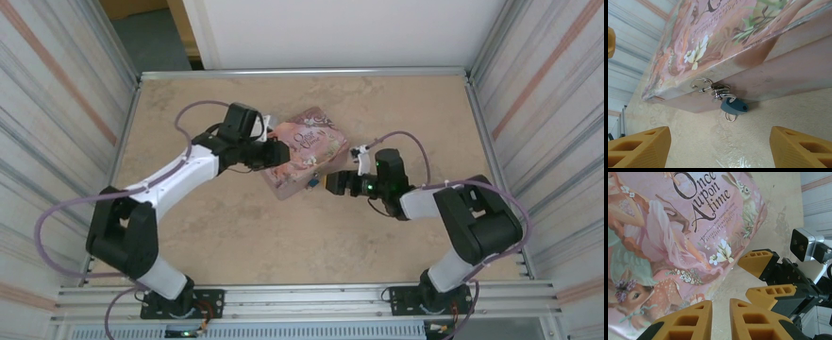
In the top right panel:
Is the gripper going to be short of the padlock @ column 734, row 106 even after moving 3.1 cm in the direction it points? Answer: yes
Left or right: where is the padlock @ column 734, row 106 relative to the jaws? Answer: The answer is right.
